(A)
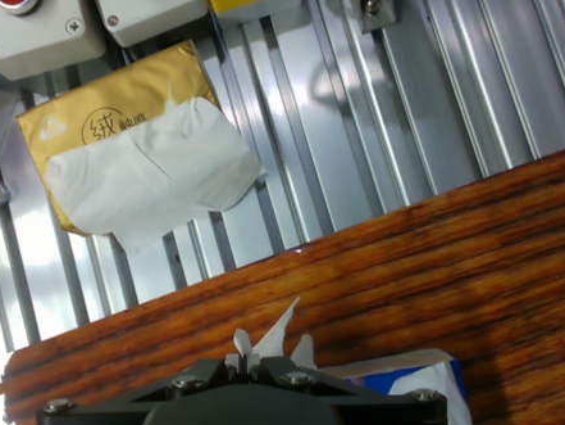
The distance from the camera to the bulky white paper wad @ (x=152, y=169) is 38.5 centimetres.
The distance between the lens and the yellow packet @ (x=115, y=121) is 38.6 centimetres.
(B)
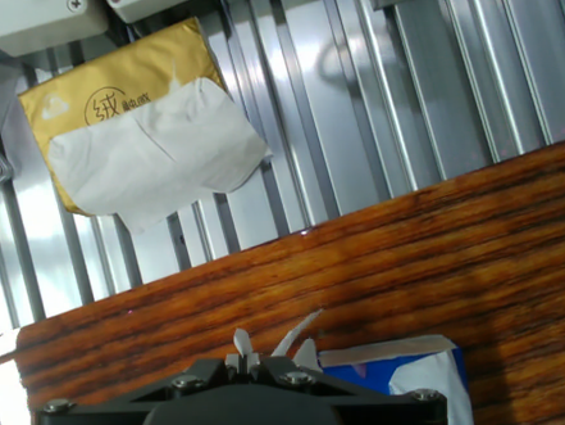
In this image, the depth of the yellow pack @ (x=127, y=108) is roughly 37.8 centimetres.
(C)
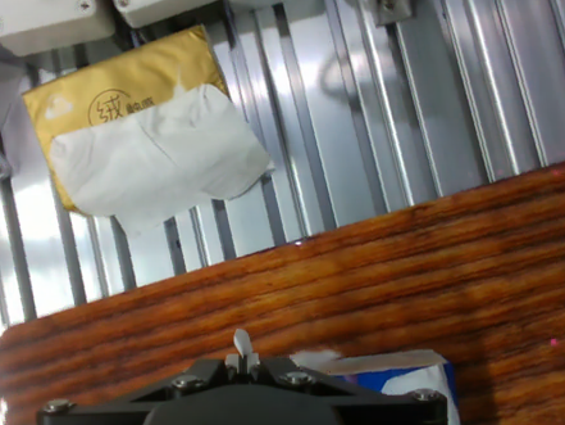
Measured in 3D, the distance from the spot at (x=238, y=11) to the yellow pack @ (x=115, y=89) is 12.3 centimetres.
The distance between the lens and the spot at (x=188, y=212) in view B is 43.8 centimetres.
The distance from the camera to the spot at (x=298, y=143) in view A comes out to 44.6 centimetres.
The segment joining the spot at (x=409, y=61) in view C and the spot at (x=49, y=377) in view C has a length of 36.3 centimetres.
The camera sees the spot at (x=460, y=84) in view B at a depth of 43.5 centimetres.
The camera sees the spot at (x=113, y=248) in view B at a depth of 43.9 centimetres.
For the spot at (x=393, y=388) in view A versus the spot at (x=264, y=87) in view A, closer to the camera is the spot at (x=393, y=388) in view A.
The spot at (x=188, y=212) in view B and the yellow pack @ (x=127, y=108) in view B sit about 9.7 centimetres from each other.
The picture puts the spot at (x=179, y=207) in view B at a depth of 43.6 centimetres.
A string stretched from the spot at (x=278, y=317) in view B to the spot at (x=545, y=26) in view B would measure 28.9 centimetres.
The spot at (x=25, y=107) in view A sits 45.2 centimetres from the camera.
